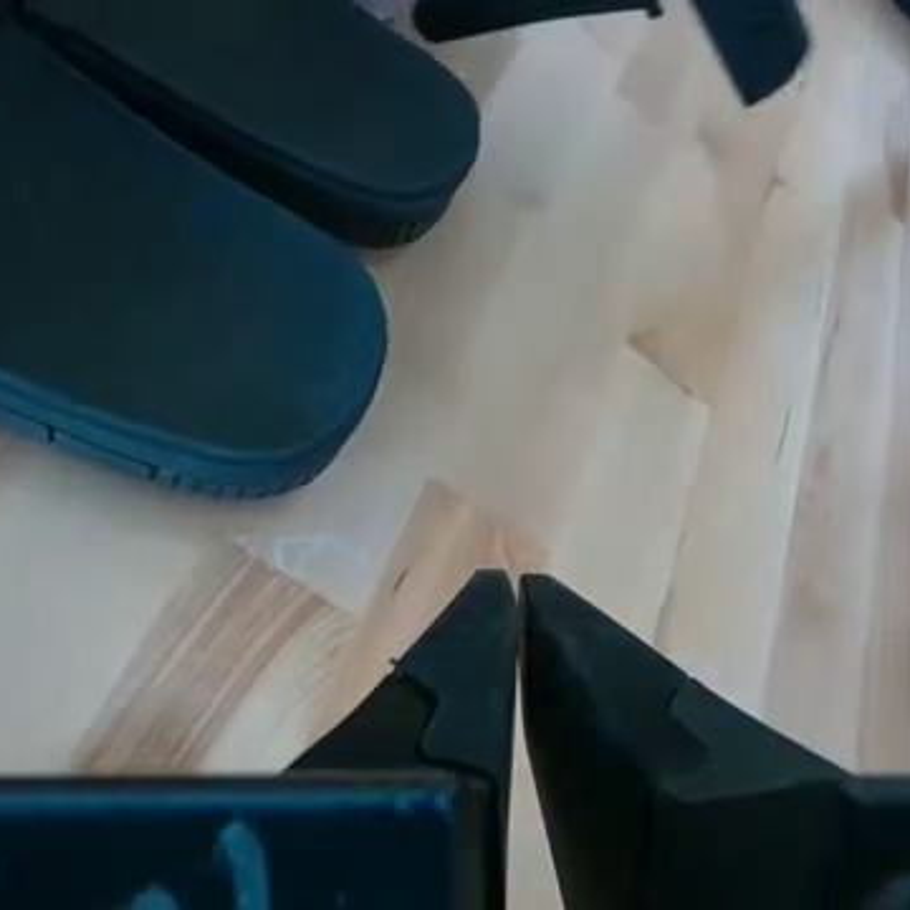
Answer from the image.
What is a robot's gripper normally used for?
Grasping and moving objects

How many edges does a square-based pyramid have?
Eight edges

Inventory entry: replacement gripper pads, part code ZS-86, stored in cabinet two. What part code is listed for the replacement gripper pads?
The part code listed is ZS-86.

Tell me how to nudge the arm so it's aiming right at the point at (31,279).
Left by 10.3 centimeters / up by 3.2 centimeters

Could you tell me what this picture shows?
A close-up view looking past dark gripper fingers at a pale wooden surface, with two dark, rounded, sole-like objects at the upper left and part of another dark object at the top.

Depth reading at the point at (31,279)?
18.3 centimeters

